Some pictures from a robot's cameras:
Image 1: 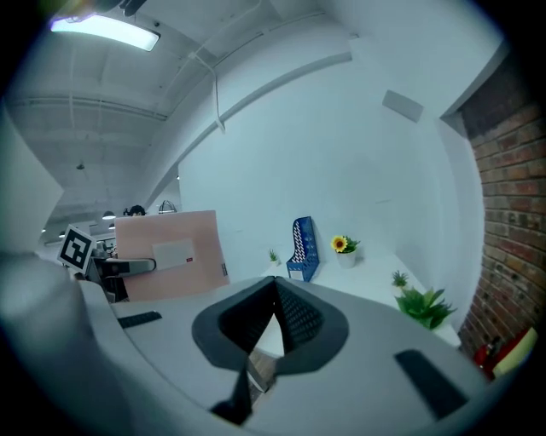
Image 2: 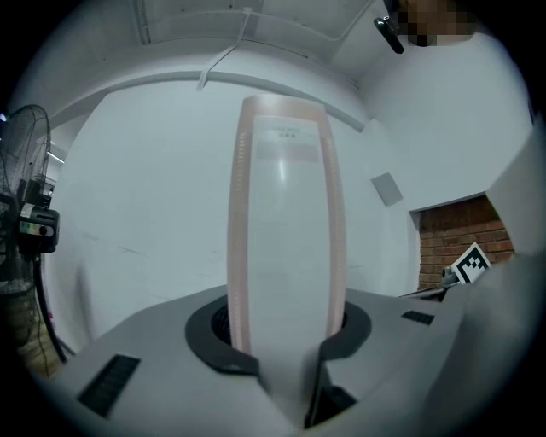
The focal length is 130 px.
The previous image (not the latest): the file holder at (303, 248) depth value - 68.6 centimetres
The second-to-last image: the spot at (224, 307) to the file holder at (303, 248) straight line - 66.4 centimetres
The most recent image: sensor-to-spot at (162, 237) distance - 37.6 centimetres
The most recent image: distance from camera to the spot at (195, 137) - 46.4 centimetres
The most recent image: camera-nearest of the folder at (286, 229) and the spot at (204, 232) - the folder at (286, 229)
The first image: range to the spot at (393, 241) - 53.7 centimetres
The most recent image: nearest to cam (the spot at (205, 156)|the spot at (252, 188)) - the spot at (252, 188)
